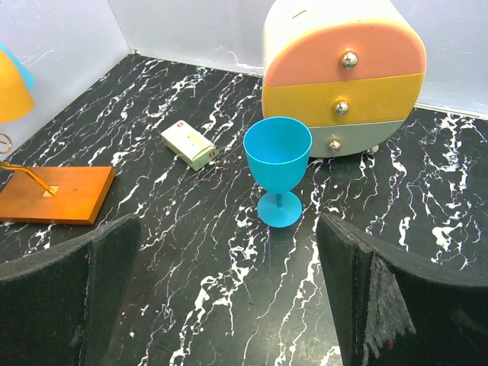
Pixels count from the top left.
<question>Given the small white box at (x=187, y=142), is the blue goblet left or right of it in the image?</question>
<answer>Right</answer>
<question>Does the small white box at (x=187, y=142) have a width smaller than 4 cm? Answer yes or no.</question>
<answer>No</answer>
